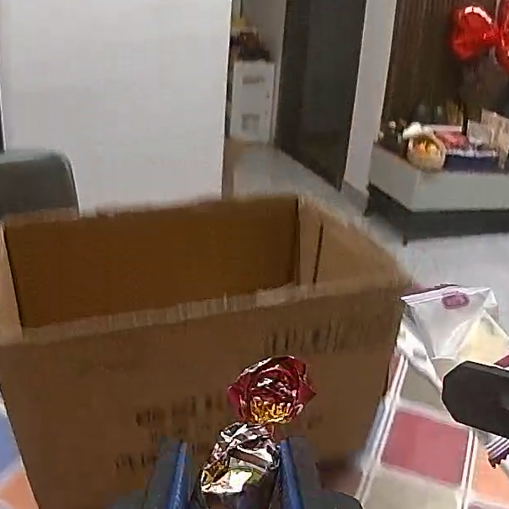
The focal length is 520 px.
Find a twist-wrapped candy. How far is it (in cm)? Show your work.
Pixel: (273, 389)
Edge pixels: (234, 406), (307, 380)
Size in the image = √((307 - 234)² + (406 - 380)²) = 77 px
Actual size ≈ 2.0 cm
Depth = focal length · actual size / size in the image = 520 · 2.0 / 77 = 13.5 cm
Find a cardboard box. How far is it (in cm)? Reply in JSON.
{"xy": [119, 374], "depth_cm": 24.6}
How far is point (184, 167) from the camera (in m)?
1.380
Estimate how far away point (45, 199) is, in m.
0.613
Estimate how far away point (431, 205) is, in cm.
223.2
